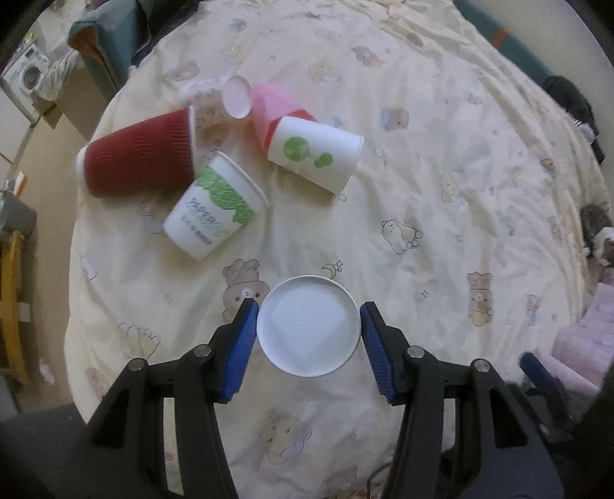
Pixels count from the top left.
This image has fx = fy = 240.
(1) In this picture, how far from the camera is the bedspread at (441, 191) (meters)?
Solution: 0.278 m.
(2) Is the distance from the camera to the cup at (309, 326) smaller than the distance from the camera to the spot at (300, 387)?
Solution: Yes.
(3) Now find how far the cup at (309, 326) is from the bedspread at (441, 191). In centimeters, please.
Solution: 26.9 cm.
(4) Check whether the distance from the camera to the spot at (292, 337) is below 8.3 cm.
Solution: No.
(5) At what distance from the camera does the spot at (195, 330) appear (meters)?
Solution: 0.199 m.
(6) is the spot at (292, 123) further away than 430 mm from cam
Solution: No.
